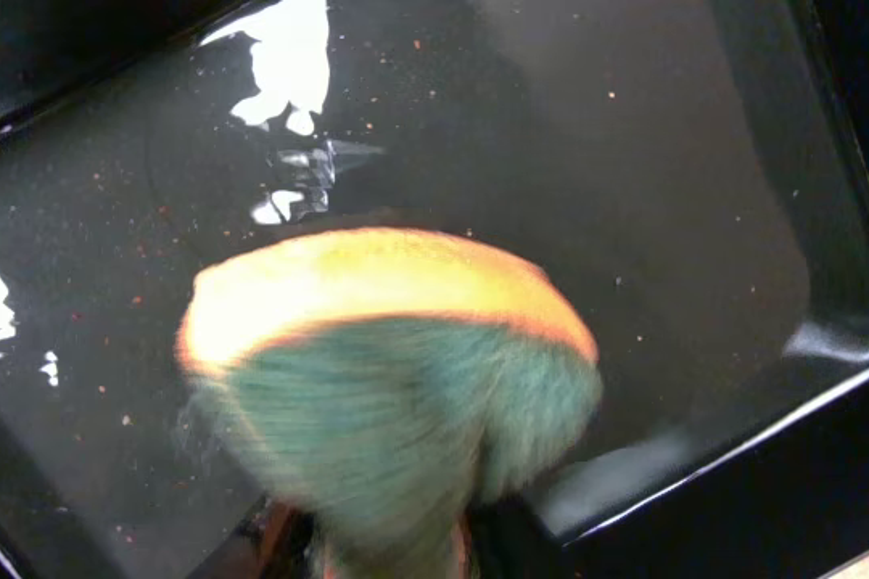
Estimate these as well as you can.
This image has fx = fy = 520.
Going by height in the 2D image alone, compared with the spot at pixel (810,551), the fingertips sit higher.
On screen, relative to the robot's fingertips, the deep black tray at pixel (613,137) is higher.
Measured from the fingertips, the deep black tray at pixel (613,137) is 10.5 centimetres away.
